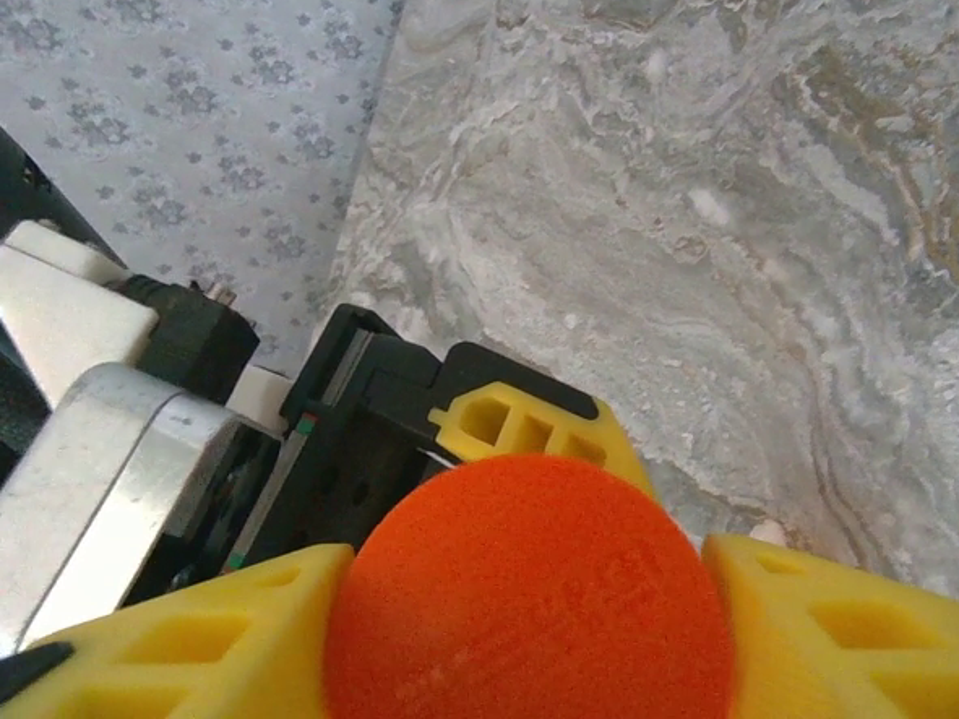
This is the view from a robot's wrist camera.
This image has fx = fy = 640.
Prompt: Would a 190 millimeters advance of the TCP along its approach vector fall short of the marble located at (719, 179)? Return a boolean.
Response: True

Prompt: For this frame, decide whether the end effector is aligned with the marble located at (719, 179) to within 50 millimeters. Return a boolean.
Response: False

